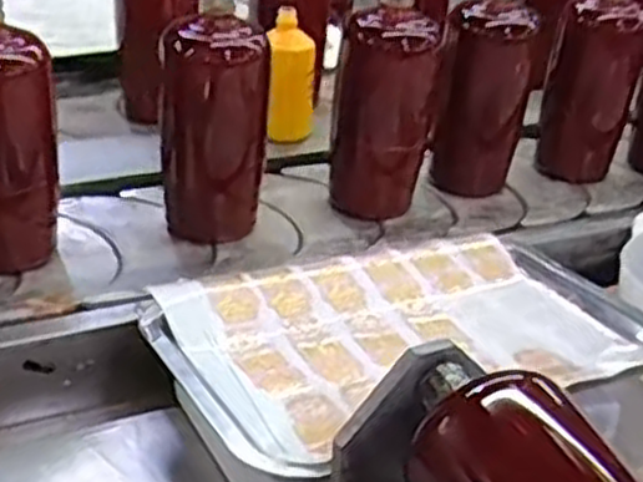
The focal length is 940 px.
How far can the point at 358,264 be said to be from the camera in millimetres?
681

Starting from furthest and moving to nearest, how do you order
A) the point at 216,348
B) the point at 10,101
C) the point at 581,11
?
1. the point at 581,11
2. the point at 10,101
3. the point at 216,348

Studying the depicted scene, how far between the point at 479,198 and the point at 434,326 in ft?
0.950

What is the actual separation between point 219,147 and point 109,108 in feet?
1.055

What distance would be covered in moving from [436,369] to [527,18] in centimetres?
50.5

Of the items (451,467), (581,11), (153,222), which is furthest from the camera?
(581,11)

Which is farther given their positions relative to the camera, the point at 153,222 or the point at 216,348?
the point at 153,222

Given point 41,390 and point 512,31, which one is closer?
point 41,390

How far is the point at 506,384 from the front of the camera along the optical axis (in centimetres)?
40.9

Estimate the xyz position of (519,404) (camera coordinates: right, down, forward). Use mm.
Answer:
(86, 71, 404)

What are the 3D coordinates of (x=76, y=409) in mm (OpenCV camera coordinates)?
(-165, 114, 631)

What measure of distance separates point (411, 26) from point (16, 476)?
1.555 feet

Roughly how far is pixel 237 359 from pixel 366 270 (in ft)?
0.459

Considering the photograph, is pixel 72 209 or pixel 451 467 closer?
pixel 451 467

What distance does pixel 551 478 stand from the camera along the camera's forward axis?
1.244 feet

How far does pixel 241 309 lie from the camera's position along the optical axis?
0.619m

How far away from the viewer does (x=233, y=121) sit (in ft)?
2.468

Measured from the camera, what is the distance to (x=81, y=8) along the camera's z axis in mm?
1227

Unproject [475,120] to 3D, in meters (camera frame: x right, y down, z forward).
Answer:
(0.145, -0.113, 0.899)

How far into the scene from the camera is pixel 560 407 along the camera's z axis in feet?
1.317

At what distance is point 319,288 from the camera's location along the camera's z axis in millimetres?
654

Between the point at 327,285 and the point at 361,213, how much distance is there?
0.212 metres

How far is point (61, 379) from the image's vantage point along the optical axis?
24.59 inches
